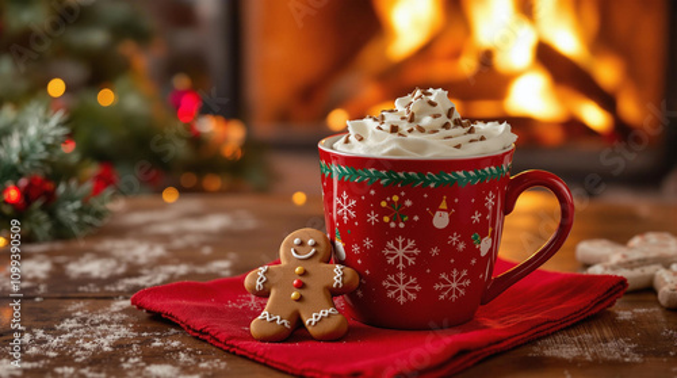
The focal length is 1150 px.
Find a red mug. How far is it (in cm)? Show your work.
Pixel: (427, 232)
Edge pixels: (329, 235), (570, 229)
Size in pixels = √((570 - 329)² + (235 - 229)²) = 241 px
Real size ≈ 11.5 cm
Depth = focal length · real size / size in pixels = 1150 · 11.5 / 241 = 54.9 cm
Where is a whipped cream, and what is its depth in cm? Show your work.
Pixel: (424, 130)
Edge pixels: (348, 130), (516, 136)
Size in pixels = √((516 - 348)² + (136 - 130)²) = 168 px
Real size ≈ 8.1 cm
Depth = focal length · real size / size in pixels = 1150 · 8.1 / 168 = 55.4 cm
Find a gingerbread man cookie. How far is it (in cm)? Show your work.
Pixel: (301, 290)
Edge pixels: (276, 340), (325, 235)
Size in pixels = √((325 - 276)² + (340 - 235)²) = 116 px
Real size ≈ 5.6 cm
Depth = focal length · real size / size in pixels = 1150 · 5.6 / 116 = 55.5 cm
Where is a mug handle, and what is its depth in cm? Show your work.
Pixel: (554, 239)
Edge pixels: (488, 302), (554, 175)
Size in pixels = √((554 - 488)² + (302 - 175)²) = 143 px
Real size ≈ 7.1 cm
Depth = focal length · real size / size in pixels = 1150 · 7.1 / 143 = 57.1 cm
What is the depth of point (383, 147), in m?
0.544
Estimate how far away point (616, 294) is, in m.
0.594
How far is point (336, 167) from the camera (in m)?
0.556
